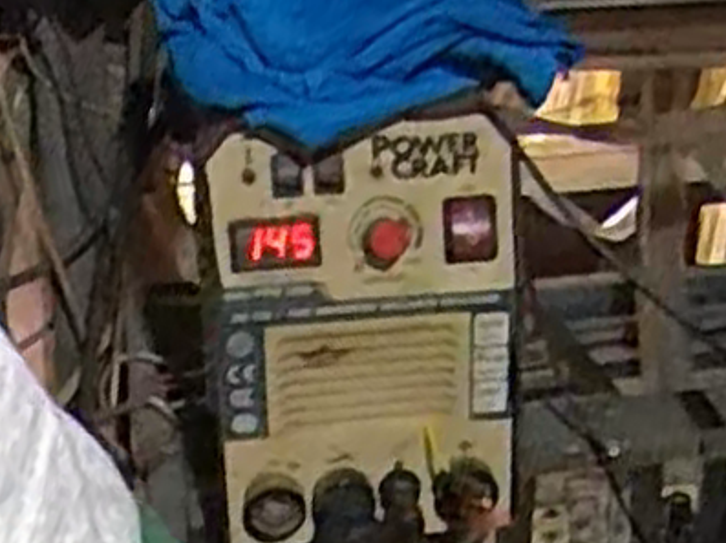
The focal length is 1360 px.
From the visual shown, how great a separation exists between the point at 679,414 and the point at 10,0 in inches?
19.42

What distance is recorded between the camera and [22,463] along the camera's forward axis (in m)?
0.233

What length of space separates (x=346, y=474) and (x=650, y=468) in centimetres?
23.4

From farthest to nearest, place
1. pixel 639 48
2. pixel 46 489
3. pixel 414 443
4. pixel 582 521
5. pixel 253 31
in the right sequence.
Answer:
pixel 639 48, pixel 582 521, pixel 414 443, pixel 253 31, pixel 46 489

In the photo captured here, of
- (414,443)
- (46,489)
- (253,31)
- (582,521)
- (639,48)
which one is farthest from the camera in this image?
(639,48)

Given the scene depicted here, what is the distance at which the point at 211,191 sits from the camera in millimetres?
640

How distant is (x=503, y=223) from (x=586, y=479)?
22.6 centimetres

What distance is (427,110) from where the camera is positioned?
26.48 inches

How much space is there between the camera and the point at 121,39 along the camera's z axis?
883 millimetres

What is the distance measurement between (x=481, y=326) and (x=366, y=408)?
0.243 feet

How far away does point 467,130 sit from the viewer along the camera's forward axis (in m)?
0.670

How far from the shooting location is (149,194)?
0.959 m

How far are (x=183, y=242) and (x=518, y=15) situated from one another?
45.4cm

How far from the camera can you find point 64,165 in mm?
890

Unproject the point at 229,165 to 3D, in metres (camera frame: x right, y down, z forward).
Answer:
(-0.063, -0.050, 0.637)

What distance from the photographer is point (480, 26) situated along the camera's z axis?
0.669m

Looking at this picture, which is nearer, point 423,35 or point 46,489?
point 46,489

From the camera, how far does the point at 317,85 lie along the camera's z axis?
633 mm

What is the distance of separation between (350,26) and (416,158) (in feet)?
0.233

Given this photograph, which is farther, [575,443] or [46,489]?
[575,443]

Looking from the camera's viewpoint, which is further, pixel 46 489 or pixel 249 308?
pixel 249 308

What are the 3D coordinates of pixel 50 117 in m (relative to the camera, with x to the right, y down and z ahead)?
(-0.204, -0.100, 0.879)

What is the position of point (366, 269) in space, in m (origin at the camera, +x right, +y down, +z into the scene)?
(0.002, -0.001, 0.672)
